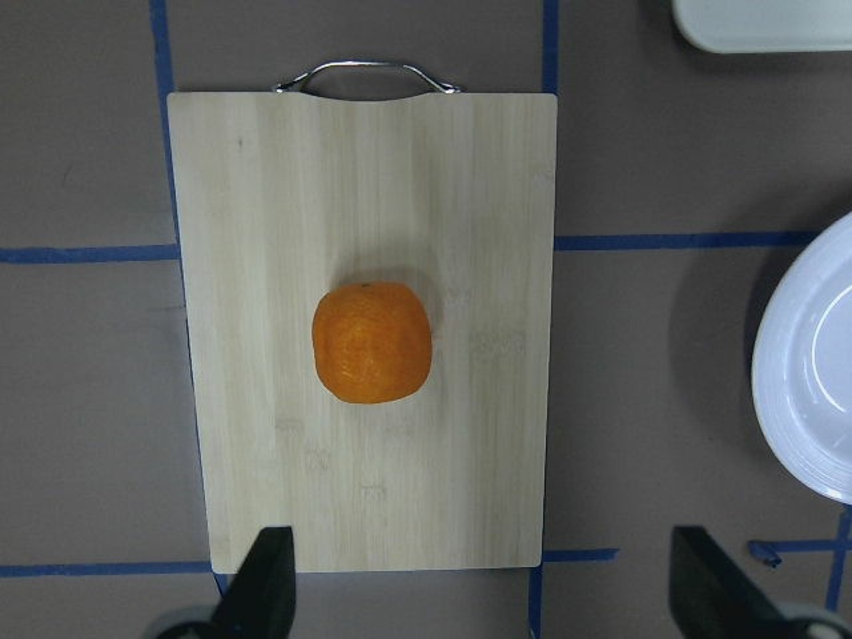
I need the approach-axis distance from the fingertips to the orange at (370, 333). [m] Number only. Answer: 0.19
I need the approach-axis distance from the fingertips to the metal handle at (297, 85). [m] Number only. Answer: 0.25
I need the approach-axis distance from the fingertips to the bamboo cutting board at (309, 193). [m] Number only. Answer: 0.24
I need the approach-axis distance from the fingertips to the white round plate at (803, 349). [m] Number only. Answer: 0.26
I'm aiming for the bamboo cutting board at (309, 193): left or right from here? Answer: left
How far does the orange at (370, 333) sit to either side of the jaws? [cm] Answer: 5 left
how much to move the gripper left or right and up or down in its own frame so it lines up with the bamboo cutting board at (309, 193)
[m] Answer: 0.09 left, 0.11 up
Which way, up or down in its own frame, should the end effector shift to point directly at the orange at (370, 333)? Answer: up
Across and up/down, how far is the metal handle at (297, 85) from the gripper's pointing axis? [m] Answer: 0.10 left, 0.18 up
